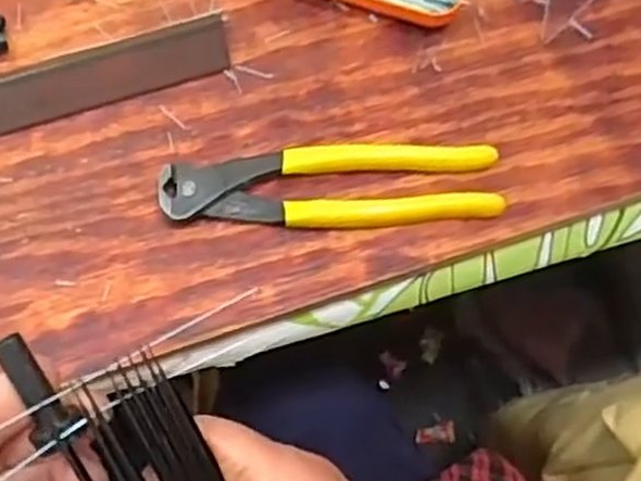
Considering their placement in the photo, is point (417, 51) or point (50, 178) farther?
point (417, 51)

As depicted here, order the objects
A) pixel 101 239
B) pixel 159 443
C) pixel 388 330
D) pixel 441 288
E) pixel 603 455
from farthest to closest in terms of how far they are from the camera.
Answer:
pixel 388 330 → pixel 603 455 → pixel 441 288 → pixel 101 239 → pixel 159 443

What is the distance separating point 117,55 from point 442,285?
207 millimetres

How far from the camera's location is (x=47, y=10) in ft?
1.464

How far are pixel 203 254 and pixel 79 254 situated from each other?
0.061m

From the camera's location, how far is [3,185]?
406 millimetres

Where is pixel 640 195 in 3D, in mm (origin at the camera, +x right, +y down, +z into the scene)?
(165, -23, 447)

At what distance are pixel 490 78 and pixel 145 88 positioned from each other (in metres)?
0.183

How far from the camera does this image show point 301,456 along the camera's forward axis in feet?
0.840

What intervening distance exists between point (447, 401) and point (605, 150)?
77.8cm

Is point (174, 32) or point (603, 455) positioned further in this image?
point (603, 455)

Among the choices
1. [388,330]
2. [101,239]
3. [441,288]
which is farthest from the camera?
[388,330]

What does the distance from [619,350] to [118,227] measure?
92.6cm

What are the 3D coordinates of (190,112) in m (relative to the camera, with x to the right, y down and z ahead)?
(-0.068, -0.067, 0.430)

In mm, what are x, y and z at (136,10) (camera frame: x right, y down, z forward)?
(-101, -125, 449)

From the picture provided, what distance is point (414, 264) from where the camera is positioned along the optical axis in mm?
413

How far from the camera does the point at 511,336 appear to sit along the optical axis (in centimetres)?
117.2

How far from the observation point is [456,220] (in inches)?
16.42

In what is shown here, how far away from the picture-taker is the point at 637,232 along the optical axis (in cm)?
45.9

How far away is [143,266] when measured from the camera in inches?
15.64

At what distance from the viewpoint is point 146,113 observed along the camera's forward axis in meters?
0.426

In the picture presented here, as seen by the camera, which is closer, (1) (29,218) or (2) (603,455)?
(1) (29,218)

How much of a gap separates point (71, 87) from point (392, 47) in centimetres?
17.1
